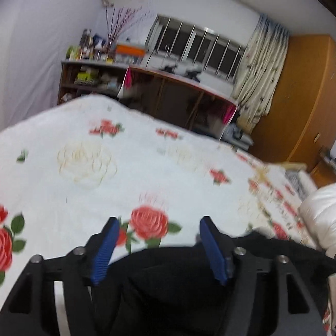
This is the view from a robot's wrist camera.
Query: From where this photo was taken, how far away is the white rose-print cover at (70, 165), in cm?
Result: about 37 cm
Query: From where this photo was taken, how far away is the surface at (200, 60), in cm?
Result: about 147 cm
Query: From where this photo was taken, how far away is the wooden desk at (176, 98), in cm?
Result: about 155 cm
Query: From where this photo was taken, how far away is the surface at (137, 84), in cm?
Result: about 123 cm
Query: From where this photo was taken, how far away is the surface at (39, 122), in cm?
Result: about 41 cm
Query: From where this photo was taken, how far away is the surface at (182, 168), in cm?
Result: about 58 cm
